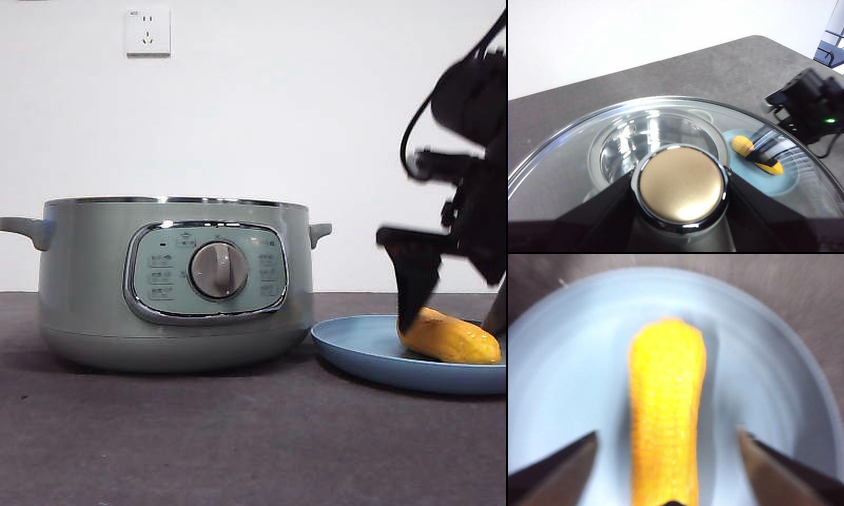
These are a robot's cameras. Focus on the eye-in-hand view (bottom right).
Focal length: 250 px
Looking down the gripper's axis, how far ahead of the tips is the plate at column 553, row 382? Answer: The remaining forward travel before the fingers are even with the plate at column 553, row 382 is 3.5 cm.
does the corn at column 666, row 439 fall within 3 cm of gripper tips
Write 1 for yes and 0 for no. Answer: 1
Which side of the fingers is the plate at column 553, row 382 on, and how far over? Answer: The left-right offset of the plate at column 553, row 382 with respect to the end effector is 7.3 cm to the left.
